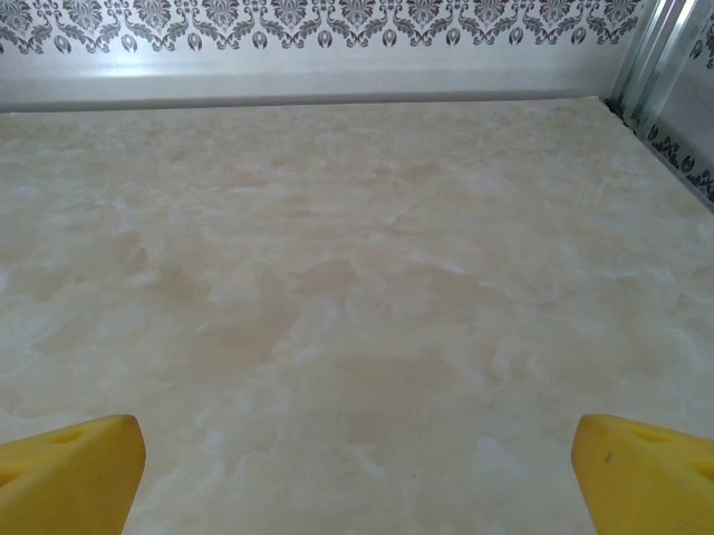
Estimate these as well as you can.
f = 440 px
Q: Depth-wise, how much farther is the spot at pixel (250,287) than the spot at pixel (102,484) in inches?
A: 6.4
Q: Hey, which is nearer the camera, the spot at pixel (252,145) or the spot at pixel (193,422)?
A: spot at pixel (193,422)
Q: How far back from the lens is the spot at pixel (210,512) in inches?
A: 6.4
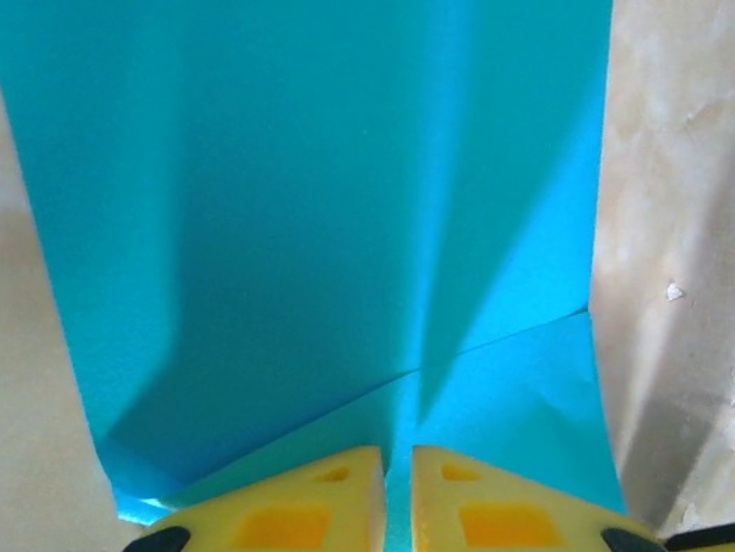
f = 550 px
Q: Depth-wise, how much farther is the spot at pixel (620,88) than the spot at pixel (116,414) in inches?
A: 1.8
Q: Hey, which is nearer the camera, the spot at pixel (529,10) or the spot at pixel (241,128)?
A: spot at pixel (241,128)
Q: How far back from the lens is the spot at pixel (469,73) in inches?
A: 3.4
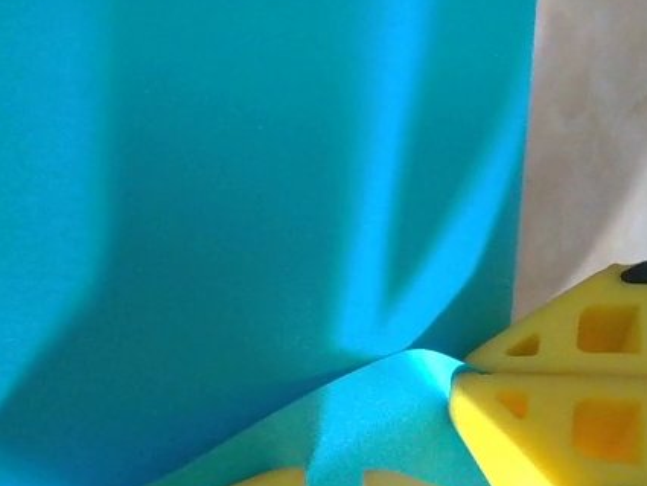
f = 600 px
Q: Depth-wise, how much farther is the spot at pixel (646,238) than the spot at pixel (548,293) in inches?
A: 1.0
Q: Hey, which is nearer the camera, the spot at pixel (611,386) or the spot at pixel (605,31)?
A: spot at pixel (611,386)
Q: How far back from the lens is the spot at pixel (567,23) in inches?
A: 4.8
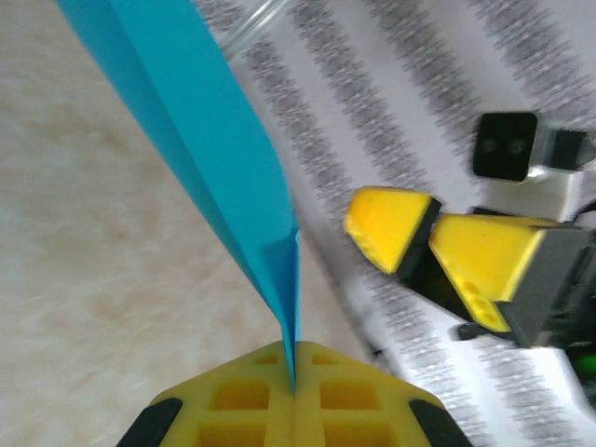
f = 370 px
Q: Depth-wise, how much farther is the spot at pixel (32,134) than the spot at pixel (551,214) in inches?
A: 6.1
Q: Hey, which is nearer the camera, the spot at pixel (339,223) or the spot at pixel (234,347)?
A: spot at pixel (234,347)
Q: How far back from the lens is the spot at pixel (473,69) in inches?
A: 24.1
